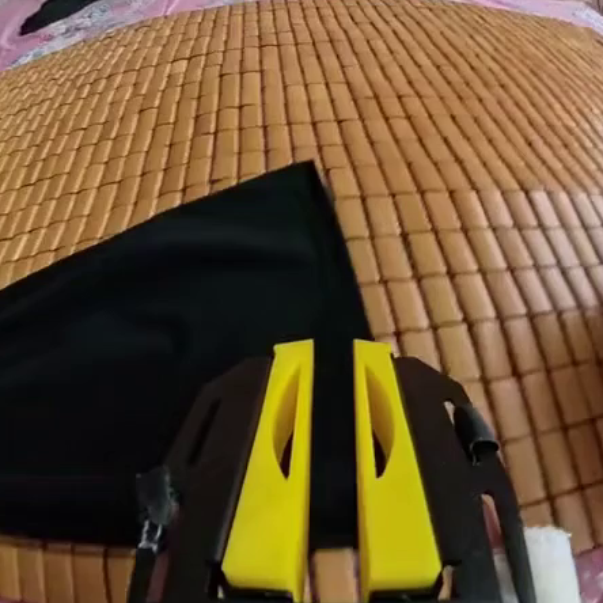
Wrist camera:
Of point (148, 283) and point (378, 166), the more remote from the camera is point (378, 166).
The actual distance between point (448, 534) and point (250, 182) is close to 309 mm.
Relative to the camera, point (469, 88) is deeper than point (223, 340) by 158 mm.
distance from point (223, 340) to point (469, 88) is roughly 414 mm
For point (87, 518) versus point (250, 182), the deeper object is point (250, 182).
Along the camera's viewing axis, point (448, 534) is 57 mm out.
The real-world distance between point (378, 166) and point (87, 518) is approximately 349 mm.
